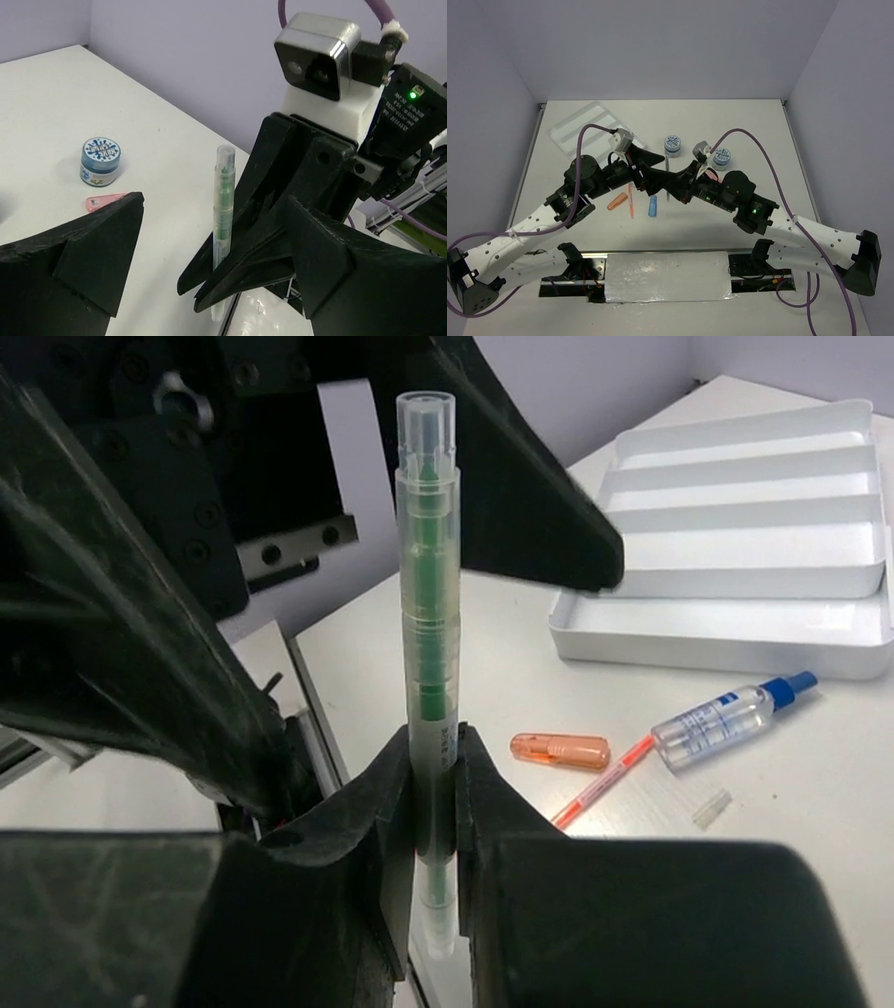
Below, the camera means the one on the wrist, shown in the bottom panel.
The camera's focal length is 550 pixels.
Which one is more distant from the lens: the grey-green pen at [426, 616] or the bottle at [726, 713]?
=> The bottle.
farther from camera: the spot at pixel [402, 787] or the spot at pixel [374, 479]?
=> The spot at pixel [374, 479].
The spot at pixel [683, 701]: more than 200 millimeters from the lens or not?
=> Yes.
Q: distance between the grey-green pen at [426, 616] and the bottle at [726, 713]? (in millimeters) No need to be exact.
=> About 386 millimeters.
